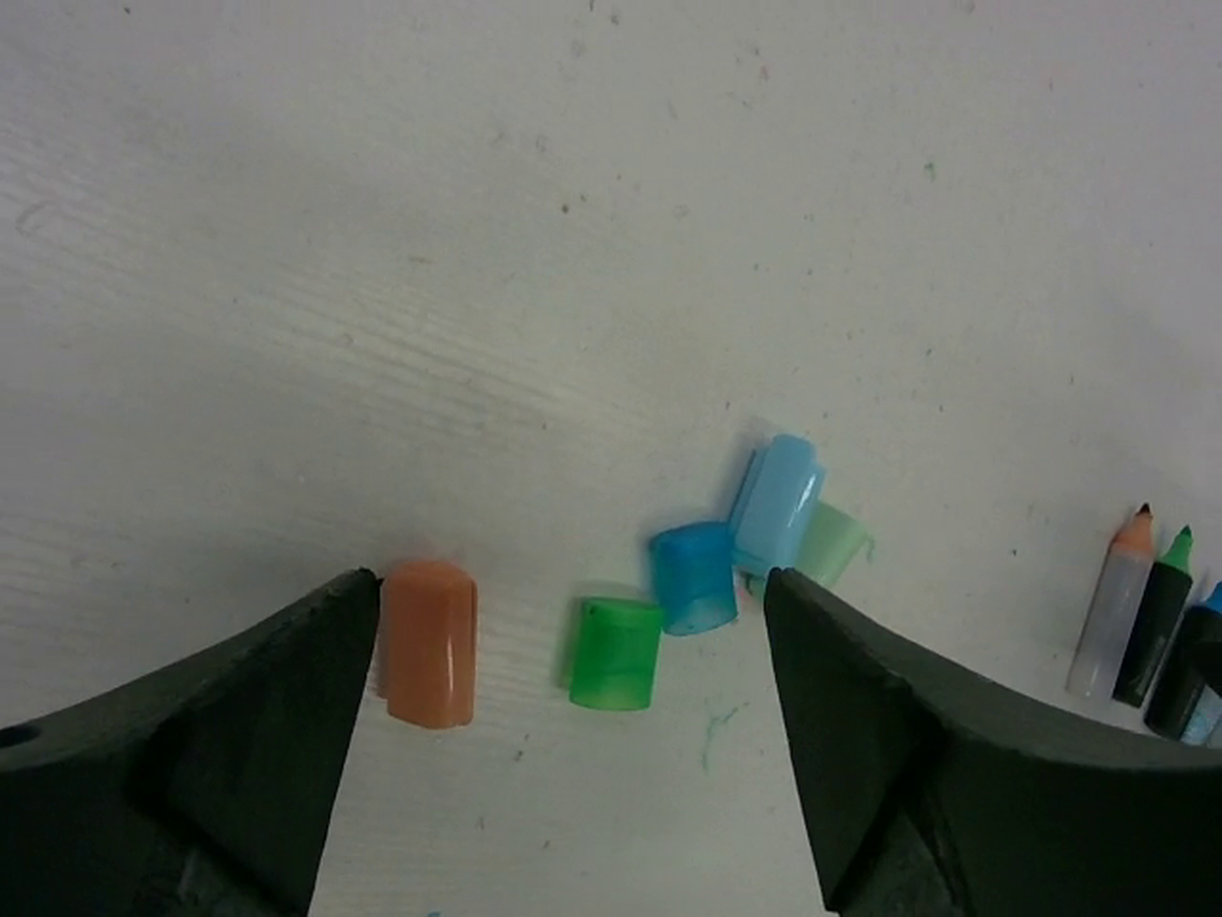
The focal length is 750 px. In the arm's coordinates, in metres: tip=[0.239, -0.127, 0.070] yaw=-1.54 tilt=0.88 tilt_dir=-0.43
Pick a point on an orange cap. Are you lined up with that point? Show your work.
Orange cap: pixel (426, 593)
Going straight down, the gripper lands at: (477, 535)
Gap right in the picture ≈ -0.018 m
Gap up in the picture ≈ -0.010 m
Picture right, in the arm's axes = (cos(yaw), sin(yaw)) = (cos(-1.54), sin(-1.54)) = (0.031, -1.000)
Picture up, in the arm's axes = (-sin(yaw), cos(yaw)) = (1.000, 0.031)
Move = gap right × picture right + gap up × picture up = -0.018 × (0.031, -1.000) + (-0.010) × (1.000, 0.031) = (-0.011, 0.018) m
New position = tip + move = (0.239, -0.127) + (-0.011, 0.018) = (0.228, -0.109) m
Distance to move = √((-0.011)² + 0.018²) = 0.021 m
Lined up (within 0.02 m)? 0.021 ≥ 0.02, so no
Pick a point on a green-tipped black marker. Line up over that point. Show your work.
Green-tipped black marker: pixel (1169, 587)
Going straight down, the gripper lands at: (477, 535)
Gap right in the picture ≈ 0.362 m
Gap up in the picture ≈ -0.054 m
Picture right, in the arm's axes = (cos(yaw), sin(yaw)) = (cos(-1.54), sin(-1.54)) = (0.031, -1.000)
Picture up, in the arm's axes = (-sin(yaw), cos(yaw)) = (1.000, 0.031)
Move = gap right × picture right + gap up × picture up = 0.362 × (0.031, -1.000) + (-0.054) × (1.000, 0.031) = (-0.043, -0.364) m
New position = tip + move = (0.239, -0.127) + (-0.043, -0.364) = (0.196, -0.491) m
Distance to move = √((-0.043)² + (-0.364)²) = 0.367 m
Lined up before moving (within 0.02 m)? 0.367 ≥ 0.02, so no
